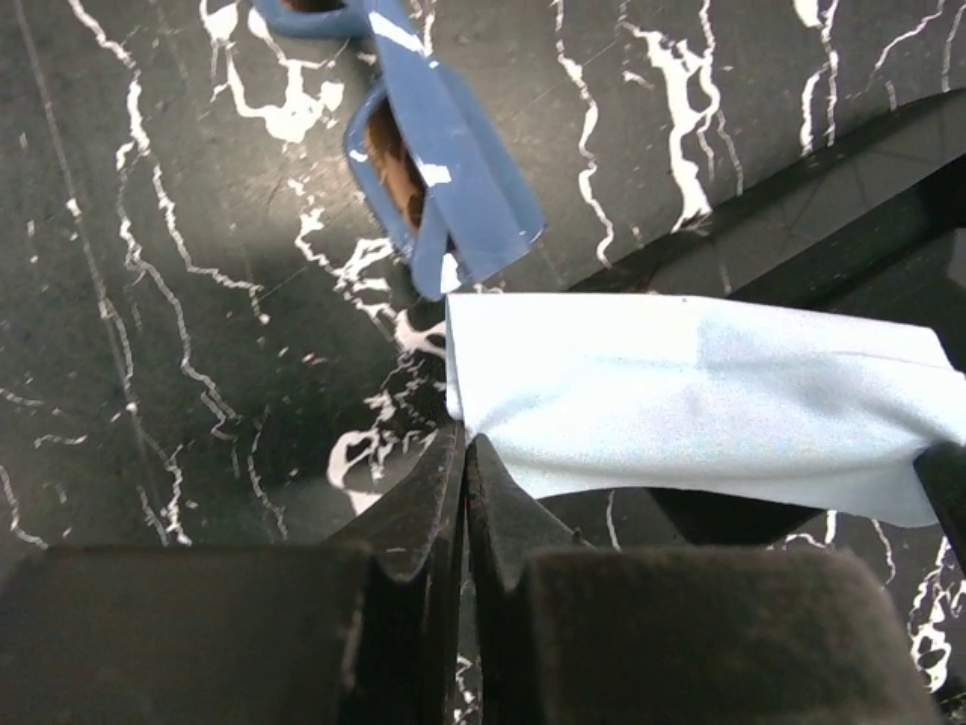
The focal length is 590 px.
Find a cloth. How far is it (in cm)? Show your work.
Pixel: (595, 391)
Edge pixels: (697, 488), (712, 299)
Apparent size = √((712 - 697)² + (488 - 299)²) = 190 px
Physical size ≈ 5.2 cm
Depth = focal length × physical size / apparent size = 590 × 5.2 / 190 = 16.1 cm
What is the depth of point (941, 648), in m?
0.296
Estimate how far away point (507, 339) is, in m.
0.150
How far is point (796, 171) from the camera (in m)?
0.207
